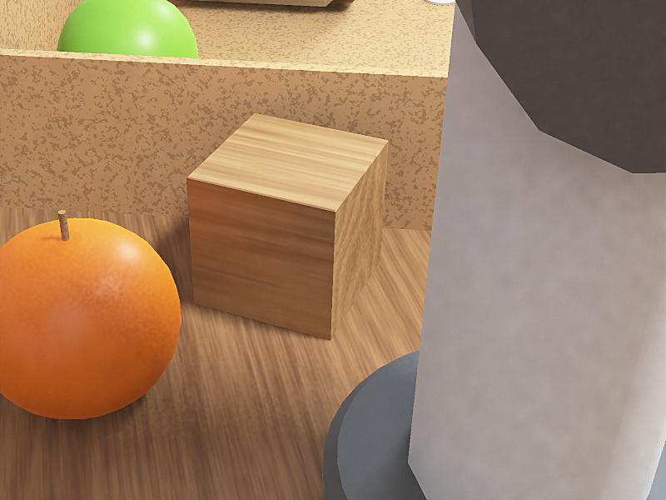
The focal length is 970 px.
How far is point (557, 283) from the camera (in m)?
0.206
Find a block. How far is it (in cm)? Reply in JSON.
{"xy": [287, 223], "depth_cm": 35.3}
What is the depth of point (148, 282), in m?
0.314
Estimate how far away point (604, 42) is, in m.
0.157
